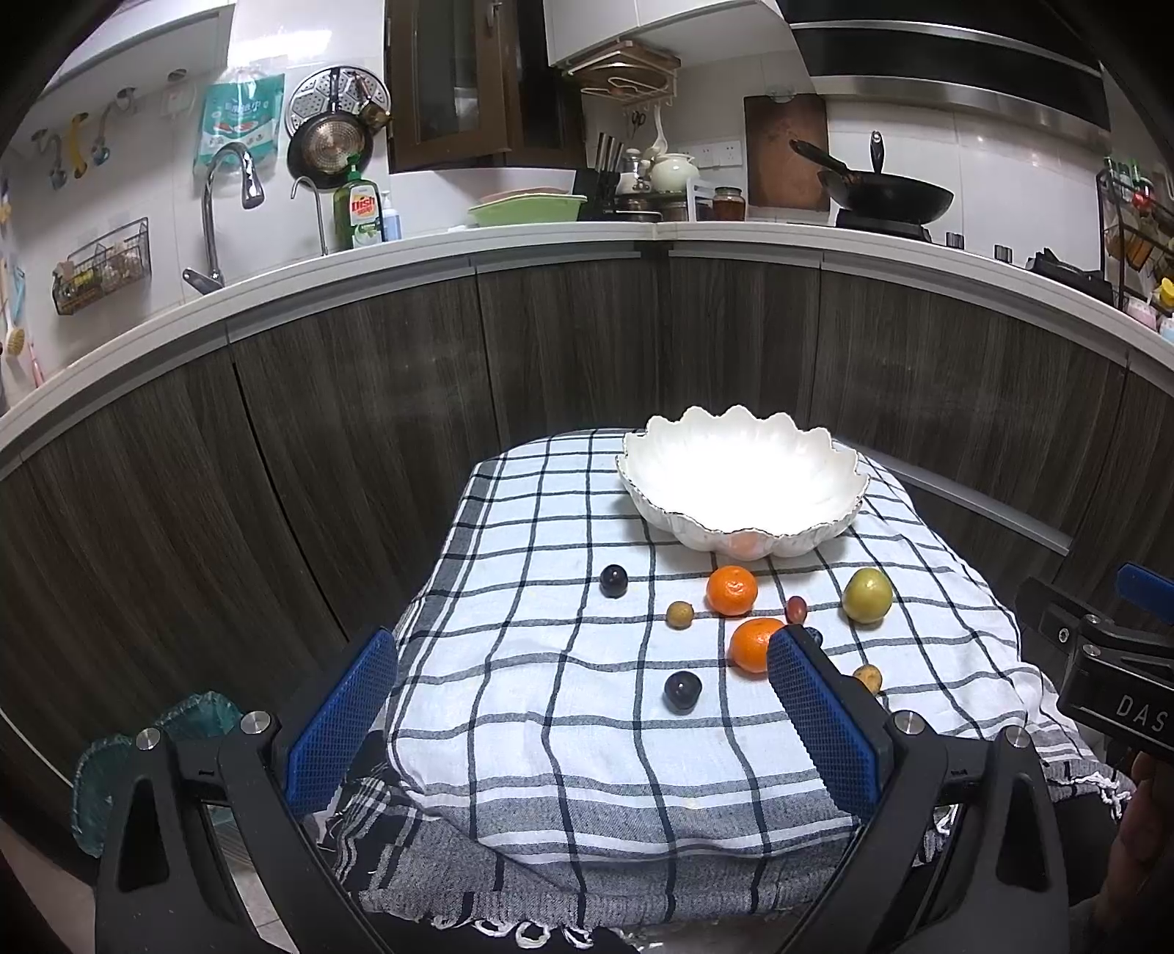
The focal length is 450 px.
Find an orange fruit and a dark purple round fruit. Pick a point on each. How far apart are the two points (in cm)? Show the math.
Orange fruit: pixel (731, 588), depth ≈ 35.0 cm
Dark purple round fruit: pixel (682, 687), depth ≈ 28.1 cm
Offset across the image ≈ 7.7 cm
Depth offset = 35.0 − 28.1 = 6.9 cm
Straight-line distance = √(offset across the image² + depth offset²) = √(7.7² + 6.9²) = 10.3 cm
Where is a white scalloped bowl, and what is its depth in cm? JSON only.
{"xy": [739, 485], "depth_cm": 53.3}
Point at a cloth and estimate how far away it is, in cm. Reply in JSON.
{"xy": [540, 787], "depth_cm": 23.9}
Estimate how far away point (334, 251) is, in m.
0.846
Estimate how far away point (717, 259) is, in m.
0.768
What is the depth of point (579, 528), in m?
0.487
